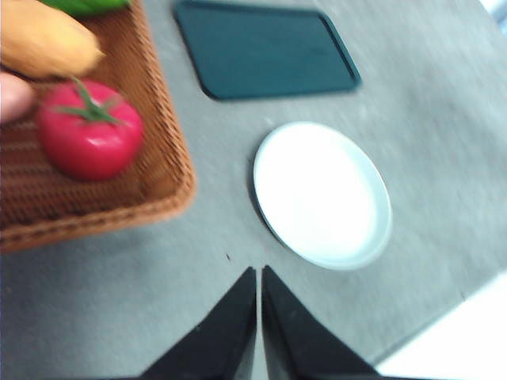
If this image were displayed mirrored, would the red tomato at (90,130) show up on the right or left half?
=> right
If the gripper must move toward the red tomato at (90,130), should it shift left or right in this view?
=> left
